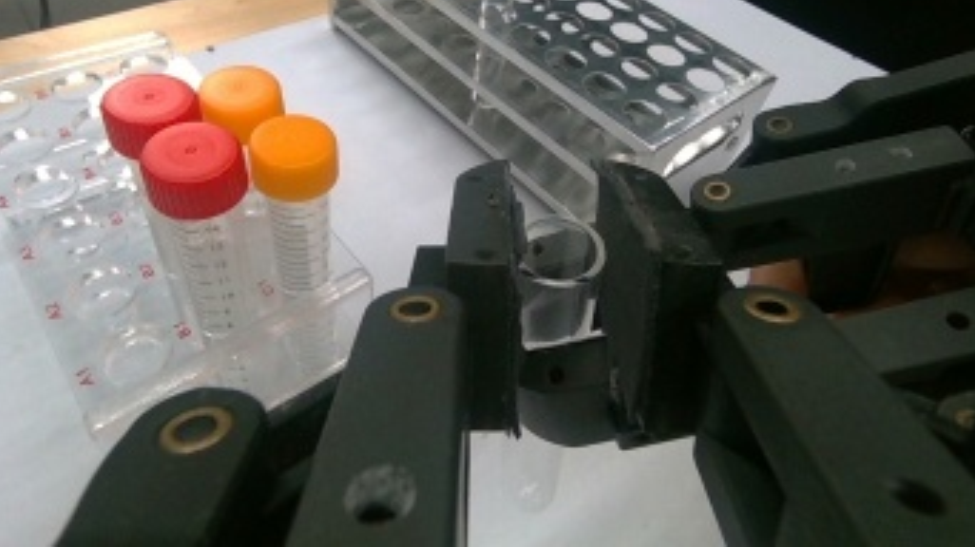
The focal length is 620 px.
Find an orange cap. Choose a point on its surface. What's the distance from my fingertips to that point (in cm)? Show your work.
Where the fingertips would meet: at (545, 216), depth ≈ 11.2 cm
Orange cap: at (295, 146), depth ≈ 14.6 cm
Ahead = object depth - fingertip depth = 14.6 - 11.2 = 3.4 cm
Right of the fingertips ≈ -5.6 cm
Down from the fingertips ≈ -1.6 cm
Distance = √(ahead² + right² + down²) = √(3.4² + (-5.6)² + (-1.6)²) = 6.7 cm
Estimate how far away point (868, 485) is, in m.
0.048
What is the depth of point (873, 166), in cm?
11.1
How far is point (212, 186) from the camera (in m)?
0.130
